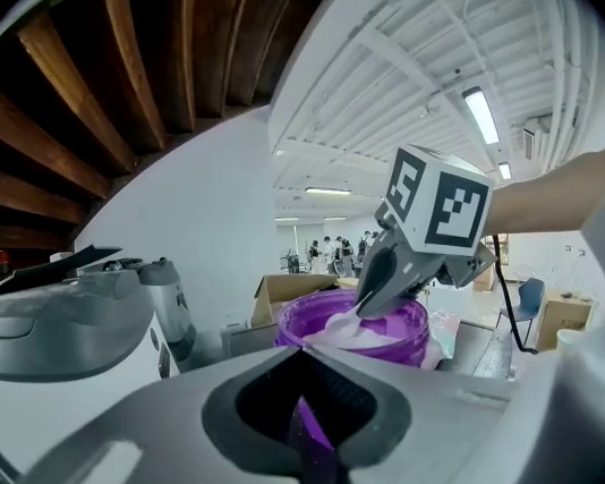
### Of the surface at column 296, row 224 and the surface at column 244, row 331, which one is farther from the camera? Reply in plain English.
My answer is the surface at column 296, row 224.

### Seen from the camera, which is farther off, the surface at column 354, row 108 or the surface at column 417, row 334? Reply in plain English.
The surface at column 354, row 108, by depth.

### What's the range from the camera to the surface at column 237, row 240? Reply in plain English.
It's about 1321 mm away.

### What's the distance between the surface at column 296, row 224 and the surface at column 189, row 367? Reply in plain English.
Roughly 4736 mm in a straight line.

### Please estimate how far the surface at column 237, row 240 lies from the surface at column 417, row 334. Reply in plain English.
1359 mm or so.

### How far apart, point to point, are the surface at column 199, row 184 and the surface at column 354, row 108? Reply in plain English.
They're about 1761 mm apart.

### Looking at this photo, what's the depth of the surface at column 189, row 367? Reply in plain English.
Looks like 657 mm.

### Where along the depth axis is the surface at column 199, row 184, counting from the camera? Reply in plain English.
Maybe 1178 mm.

